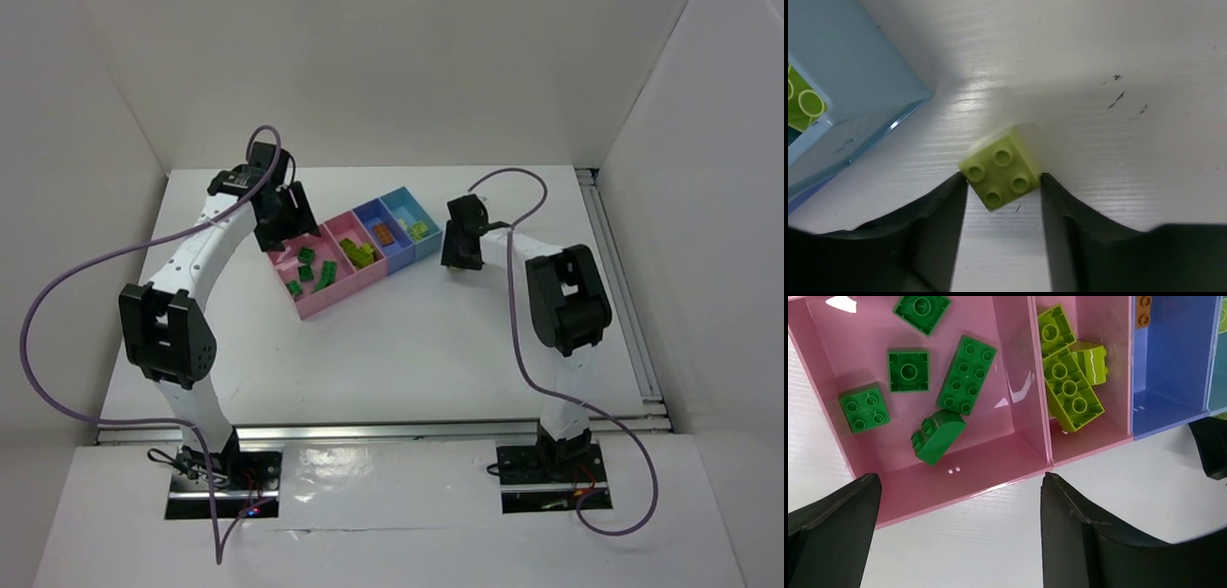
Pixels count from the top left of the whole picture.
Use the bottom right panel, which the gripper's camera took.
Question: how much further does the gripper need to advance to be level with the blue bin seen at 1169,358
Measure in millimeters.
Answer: Around 177 mm forward.

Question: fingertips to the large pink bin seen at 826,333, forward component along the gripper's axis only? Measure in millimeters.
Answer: I'd say 146 mm.

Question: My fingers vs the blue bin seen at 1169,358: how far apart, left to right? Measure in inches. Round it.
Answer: 8 in to the right, approximately.

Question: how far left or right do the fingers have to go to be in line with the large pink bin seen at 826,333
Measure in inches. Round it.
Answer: Roughly 4 in to the left for the large pink bin seen at 826,333.

